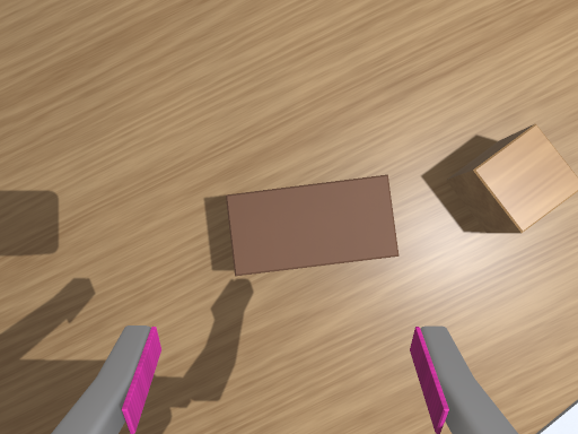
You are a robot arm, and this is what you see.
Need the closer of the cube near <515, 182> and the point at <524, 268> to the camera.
The cube near <515, 182>.
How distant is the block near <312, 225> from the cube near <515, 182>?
0.124 m.
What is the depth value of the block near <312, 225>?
0.251 m.
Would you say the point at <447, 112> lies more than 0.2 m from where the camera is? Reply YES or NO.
YES.
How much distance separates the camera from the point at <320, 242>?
0.250 m.
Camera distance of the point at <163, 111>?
0.300 m.
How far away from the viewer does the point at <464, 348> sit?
0.288 m.
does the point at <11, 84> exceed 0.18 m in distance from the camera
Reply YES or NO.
YES.
